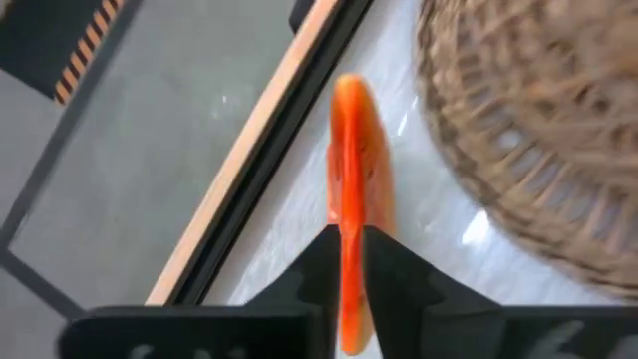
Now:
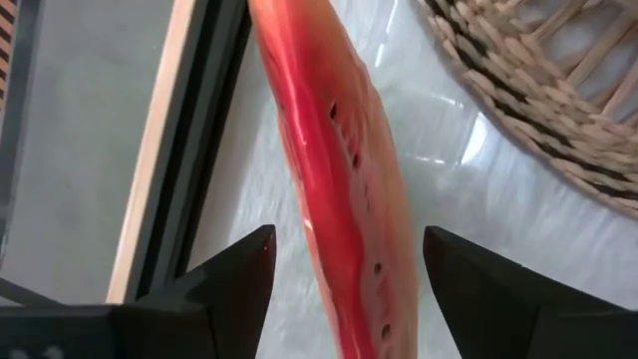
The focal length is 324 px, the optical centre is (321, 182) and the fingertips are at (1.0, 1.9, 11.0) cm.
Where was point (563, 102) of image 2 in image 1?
[517, 199]
